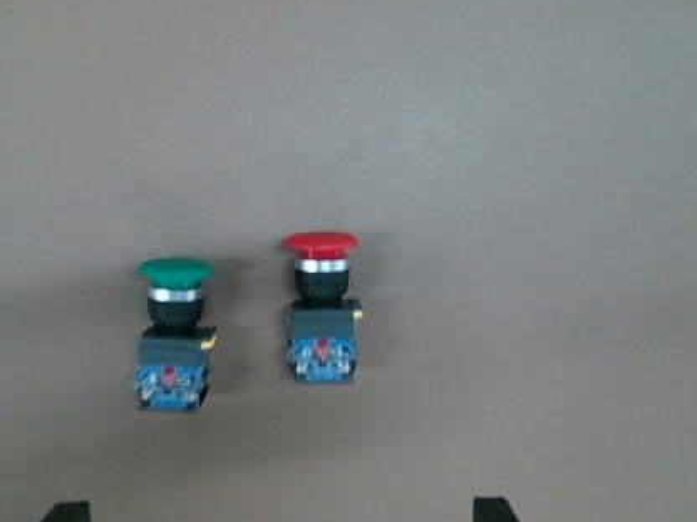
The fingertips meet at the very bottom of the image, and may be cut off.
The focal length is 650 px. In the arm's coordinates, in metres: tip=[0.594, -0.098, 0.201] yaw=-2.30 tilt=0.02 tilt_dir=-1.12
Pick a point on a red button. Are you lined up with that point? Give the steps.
Red button: at (322, 301)
Where the gripper would land: (299, 353)
Offset right in the picture: about 0.013 m
Offset up in the picture: about 0.026 m
Picture right, in the arm's axes = (cos(yaw), sin(yaw)) = (cos(-2.30), sin(-2.30)) = (-0.666, -0.746)
Picture up, in the arm's axes = (-sin(yaw), cos(yaw)) = (0.746, -0.666)
Move = offset right * picture right + offset up * picture up = 0.013 * (-0.666, -0.746) + 0.026 * (0.746, -0.666) = (0.011, -0.027) m
New position = tip + move = (0.594, -0.098) + (0.011, -0.027) = (0.605, -0.125) m
Distance to move = sqrt(0.011^2 + (-0.027)^2) = 0.029 m
Lined up (within 0.02 m)? 0.029 >= 0.02, so no
